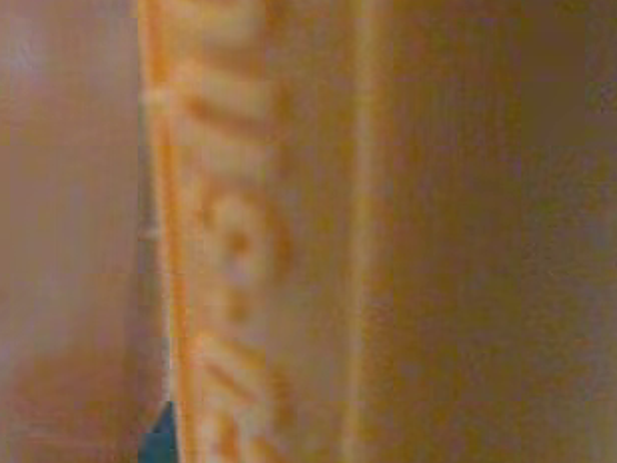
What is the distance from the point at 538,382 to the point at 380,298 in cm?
1.1

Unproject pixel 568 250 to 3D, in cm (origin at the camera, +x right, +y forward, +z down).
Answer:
(1.5, 4.8, 0.1)

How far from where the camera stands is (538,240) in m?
0.048

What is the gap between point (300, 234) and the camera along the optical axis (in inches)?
2.06

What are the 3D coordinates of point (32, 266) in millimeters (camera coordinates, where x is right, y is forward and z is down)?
(-281, 821, 35)

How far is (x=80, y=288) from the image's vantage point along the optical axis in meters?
0.846

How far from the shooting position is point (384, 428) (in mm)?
56

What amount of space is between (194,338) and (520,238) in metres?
0.026

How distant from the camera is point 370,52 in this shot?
4.5 cm

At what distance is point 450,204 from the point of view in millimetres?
48

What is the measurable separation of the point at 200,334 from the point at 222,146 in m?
0.016

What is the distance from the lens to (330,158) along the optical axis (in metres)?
0.049

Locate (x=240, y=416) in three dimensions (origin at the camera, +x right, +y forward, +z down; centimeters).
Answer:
(-0.5, 6.2, 1.4)

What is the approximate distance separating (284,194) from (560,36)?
0.061ft

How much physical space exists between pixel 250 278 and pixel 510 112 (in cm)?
2.1

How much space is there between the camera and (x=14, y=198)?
790mm

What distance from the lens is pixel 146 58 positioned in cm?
5.7
